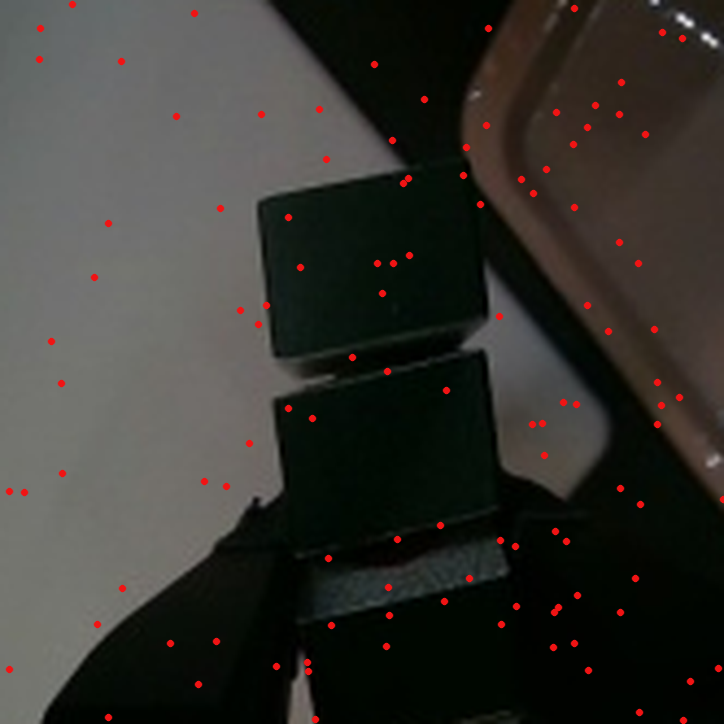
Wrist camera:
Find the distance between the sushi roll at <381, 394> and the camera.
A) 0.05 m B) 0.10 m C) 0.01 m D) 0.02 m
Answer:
B
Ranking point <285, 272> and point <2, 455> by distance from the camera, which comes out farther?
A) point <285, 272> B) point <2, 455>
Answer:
B
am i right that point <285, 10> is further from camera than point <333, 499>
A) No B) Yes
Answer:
B
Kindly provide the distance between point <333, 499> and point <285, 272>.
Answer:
0.03 m
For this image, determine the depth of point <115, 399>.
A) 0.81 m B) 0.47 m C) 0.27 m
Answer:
C
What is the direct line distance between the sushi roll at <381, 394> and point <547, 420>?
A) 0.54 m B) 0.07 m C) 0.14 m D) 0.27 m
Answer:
C
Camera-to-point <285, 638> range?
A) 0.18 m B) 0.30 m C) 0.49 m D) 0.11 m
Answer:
D
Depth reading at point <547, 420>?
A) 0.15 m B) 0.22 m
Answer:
B
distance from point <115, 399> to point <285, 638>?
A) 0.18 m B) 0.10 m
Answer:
A
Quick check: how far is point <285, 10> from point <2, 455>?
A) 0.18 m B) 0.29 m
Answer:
A
